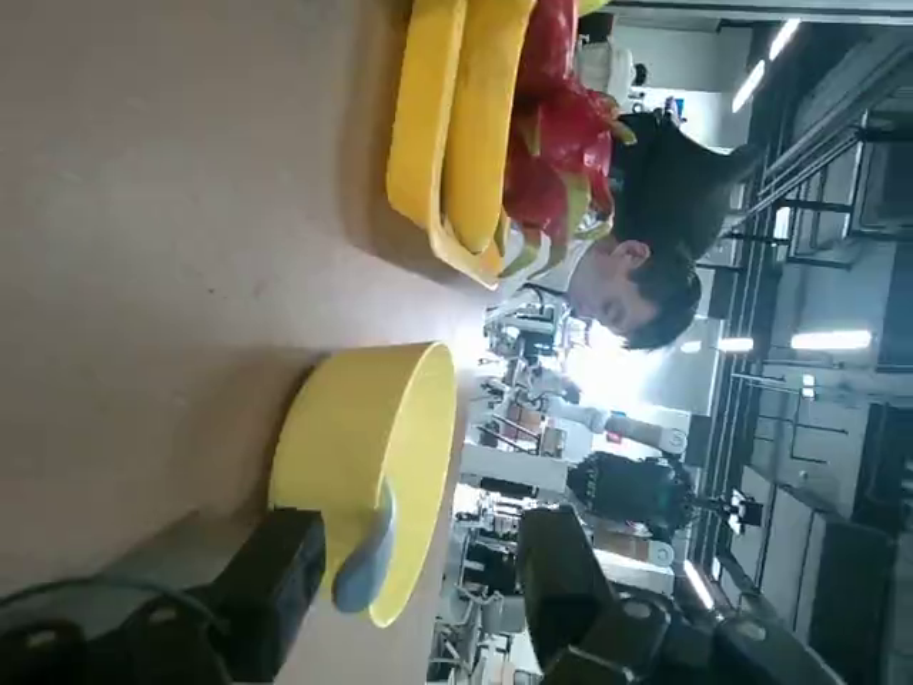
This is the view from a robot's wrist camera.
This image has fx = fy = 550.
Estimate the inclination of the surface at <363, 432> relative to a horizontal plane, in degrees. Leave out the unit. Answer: 74
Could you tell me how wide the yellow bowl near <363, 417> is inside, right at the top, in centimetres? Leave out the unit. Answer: 11.1
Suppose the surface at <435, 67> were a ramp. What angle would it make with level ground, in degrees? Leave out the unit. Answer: 59
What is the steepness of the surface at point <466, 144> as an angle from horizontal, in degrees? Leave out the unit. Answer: 86
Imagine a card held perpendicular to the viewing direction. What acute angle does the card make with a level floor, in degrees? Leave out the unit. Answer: 78
